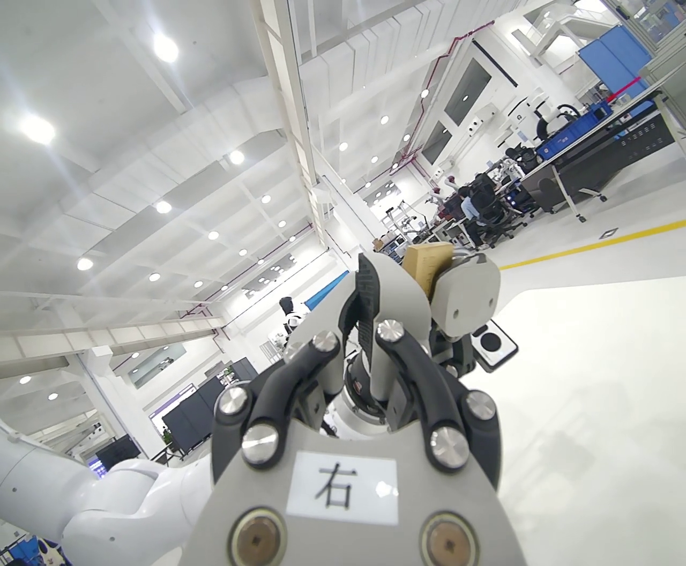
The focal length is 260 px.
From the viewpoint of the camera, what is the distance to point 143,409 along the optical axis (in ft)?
17.55

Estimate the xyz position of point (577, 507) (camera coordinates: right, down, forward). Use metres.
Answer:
(0.205, 0.212, 0.191)

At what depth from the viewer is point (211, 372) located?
20.444ft

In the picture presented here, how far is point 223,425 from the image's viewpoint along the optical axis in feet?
0.24

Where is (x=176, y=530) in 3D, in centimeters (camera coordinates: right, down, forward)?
(-20.9, 33.4, 28.2)

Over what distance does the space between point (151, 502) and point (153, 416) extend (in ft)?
23.74

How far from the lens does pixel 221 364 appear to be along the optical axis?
6.39m

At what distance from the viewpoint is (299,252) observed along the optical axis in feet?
22.94

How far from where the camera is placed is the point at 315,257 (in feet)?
22.85

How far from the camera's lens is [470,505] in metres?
0.05

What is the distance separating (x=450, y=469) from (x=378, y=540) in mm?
23

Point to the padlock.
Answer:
(425,265)

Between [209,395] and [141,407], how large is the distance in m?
2.48

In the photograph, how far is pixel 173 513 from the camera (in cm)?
28.9

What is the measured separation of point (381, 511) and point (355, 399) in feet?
0.64
